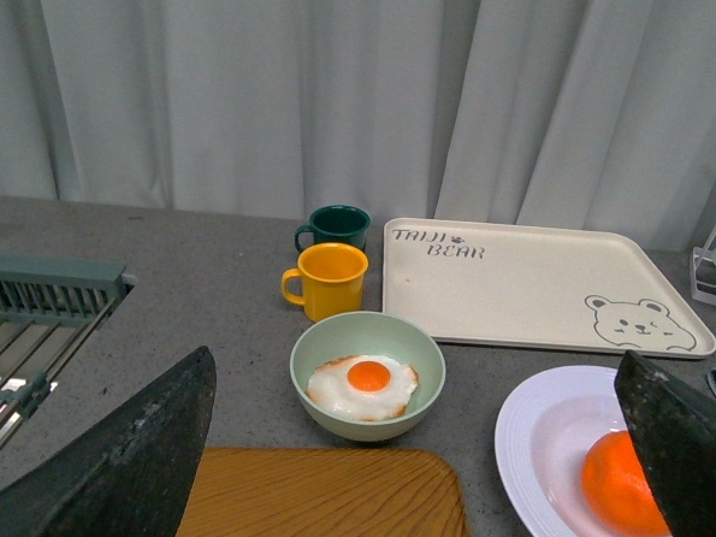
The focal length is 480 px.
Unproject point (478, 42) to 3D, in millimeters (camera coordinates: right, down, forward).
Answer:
(146, -273, 581)

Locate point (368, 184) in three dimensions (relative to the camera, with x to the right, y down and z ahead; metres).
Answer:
(0.016, -0.124, 0.716)

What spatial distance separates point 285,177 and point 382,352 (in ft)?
1.16

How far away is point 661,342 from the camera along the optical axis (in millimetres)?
534

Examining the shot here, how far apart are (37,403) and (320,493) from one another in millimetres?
311

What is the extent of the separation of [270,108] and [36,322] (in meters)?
0.41

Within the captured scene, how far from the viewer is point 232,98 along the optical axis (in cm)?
65.8

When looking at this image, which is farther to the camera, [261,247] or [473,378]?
[261,247]

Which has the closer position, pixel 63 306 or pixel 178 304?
pixel 178 304

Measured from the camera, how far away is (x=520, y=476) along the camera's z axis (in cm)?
35.3

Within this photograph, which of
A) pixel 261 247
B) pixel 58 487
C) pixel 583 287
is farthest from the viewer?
pixel 261 247

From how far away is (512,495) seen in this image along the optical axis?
337mm

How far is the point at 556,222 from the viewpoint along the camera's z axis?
2.370 feet

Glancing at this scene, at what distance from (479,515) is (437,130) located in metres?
0.49

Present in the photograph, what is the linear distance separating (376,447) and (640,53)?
0.57 m

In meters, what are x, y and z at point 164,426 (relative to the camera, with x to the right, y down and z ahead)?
(-0.031, 0.026, 0.077)

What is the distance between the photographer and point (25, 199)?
0.79 m

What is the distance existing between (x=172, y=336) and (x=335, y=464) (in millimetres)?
242

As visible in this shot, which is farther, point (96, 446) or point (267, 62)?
point (267, 62)

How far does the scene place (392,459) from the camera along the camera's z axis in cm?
37.9

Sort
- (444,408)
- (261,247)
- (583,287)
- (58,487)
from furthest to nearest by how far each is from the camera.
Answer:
(261,247) → (583,287) → (444,408) → (58,487)

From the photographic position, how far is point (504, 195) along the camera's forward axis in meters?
0.71

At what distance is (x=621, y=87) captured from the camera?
1.966ft
